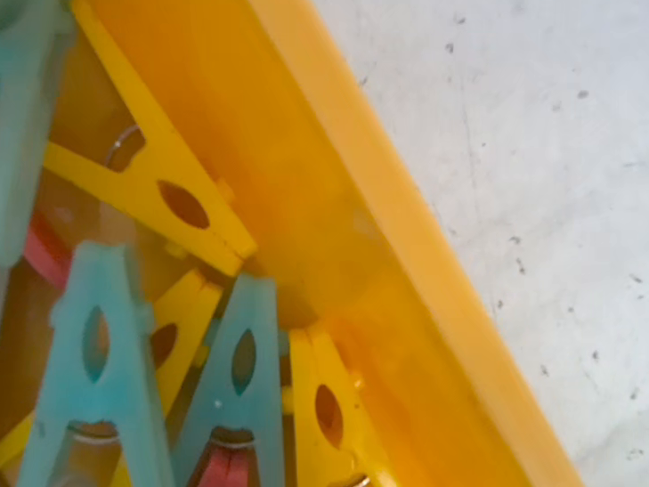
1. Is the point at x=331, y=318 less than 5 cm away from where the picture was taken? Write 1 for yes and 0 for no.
0
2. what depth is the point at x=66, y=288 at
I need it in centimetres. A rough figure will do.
11 cm
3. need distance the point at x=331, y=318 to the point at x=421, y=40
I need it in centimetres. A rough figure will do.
6 cm
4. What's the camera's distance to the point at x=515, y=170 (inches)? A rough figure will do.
5 in
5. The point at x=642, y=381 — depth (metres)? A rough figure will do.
0.13 m
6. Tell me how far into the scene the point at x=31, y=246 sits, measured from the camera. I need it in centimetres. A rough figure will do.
11 cm
